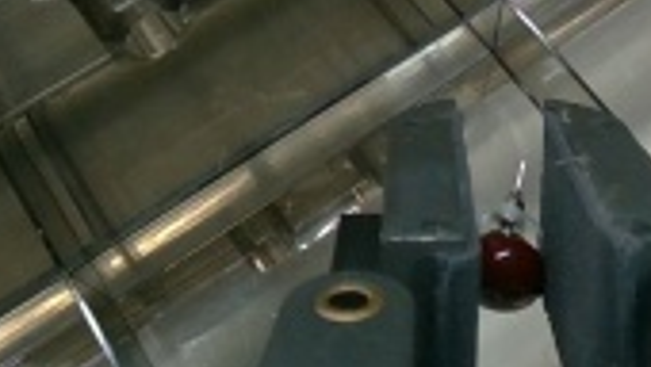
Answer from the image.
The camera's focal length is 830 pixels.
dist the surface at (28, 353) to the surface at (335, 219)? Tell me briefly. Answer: They're about 0.060 m apart.
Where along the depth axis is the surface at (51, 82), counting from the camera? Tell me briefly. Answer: Around 0.099 m.
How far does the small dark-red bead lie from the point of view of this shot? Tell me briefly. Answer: It's roughly 0.092 m from the lens.
